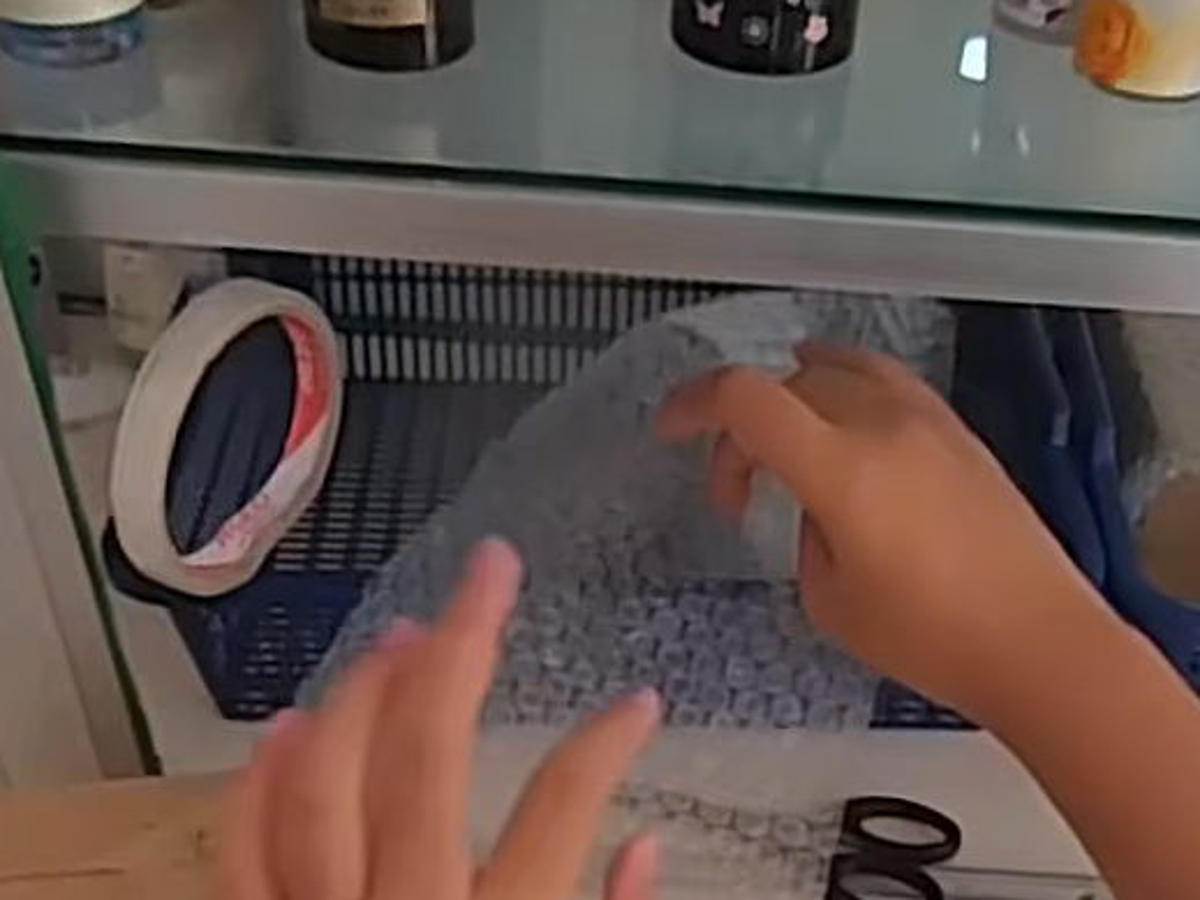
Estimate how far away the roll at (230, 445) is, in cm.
43.4
